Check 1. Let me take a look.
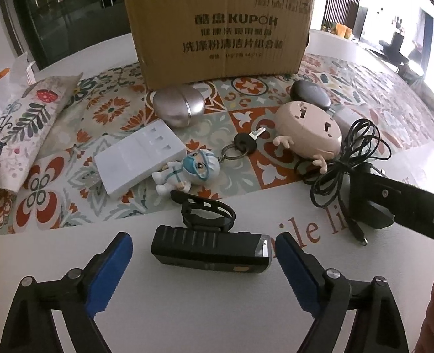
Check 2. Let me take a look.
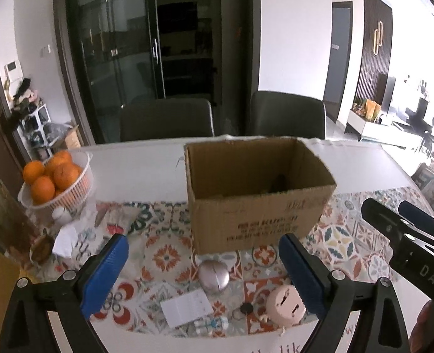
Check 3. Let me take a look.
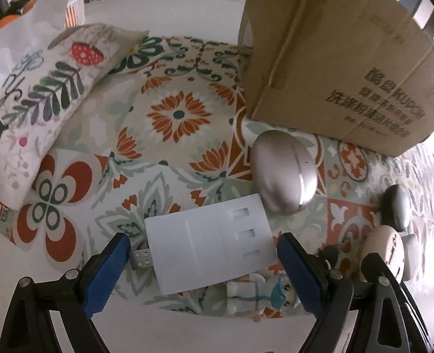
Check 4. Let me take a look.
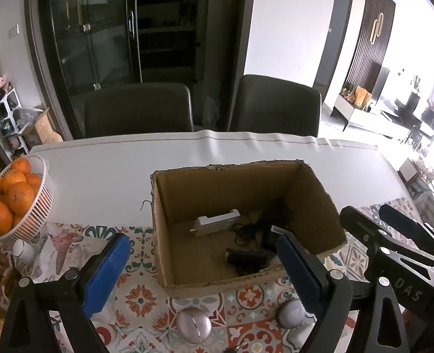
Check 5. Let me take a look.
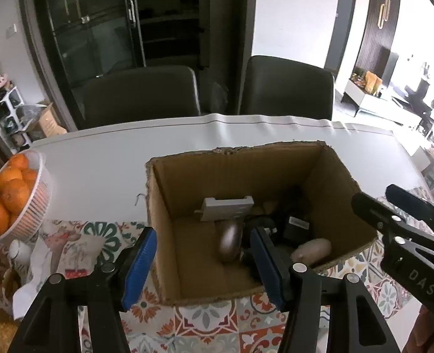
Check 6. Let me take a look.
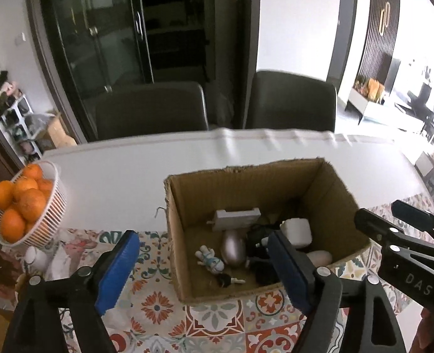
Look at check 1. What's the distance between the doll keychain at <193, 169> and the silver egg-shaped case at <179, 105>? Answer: 0.073 meters
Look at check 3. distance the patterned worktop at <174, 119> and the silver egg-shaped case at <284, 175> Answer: 0.099 meters
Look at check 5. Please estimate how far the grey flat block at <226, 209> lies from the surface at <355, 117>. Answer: 2.661 meters
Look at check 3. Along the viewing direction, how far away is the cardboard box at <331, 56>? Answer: 0.085 meters
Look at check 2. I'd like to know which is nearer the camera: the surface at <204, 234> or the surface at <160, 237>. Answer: the surface at <204, 234>
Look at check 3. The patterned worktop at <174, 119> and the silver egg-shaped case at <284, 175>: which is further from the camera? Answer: the patterned worktop
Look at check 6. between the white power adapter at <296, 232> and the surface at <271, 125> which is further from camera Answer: the surface at <271, 125>
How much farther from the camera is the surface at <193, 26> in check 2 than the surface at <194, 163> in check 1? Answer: 1.127 meters
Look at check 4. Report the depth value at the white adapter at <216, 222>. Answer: 0.304 meters
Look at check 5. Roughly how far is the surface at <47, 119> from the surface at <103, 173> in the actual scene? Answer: 1.373 meters
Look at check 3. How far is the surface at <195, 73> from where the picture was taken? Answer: 0.181 meters
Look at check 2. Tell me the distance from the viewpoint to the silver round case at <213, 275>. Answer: 0.281 meters
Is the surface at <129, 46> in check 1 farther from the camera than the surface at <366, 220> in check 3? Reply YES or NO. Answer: YES
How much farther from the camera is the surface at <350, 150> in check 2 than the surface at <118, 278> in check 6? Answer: 0.565 meters
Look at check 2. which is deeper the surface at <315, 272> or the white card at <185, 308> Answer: the white card at <185, 308>
